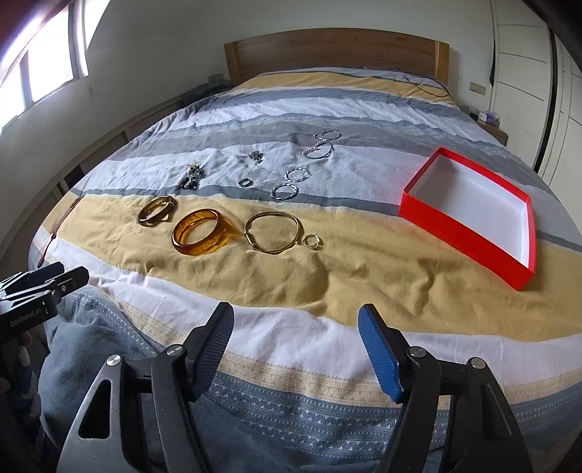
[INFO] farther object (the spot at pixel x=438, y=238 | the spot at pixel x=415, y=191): spot at pixel x=415, y=191
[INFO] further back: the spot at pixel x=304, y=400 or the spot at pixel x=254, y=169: spot at pixel x=254, y=169
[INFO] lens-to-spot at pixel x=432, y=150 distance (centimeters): 39
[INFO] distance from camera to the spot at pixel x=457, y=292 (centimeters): 19
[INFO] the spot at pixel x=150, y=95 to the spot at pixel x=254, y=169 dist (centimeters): 180
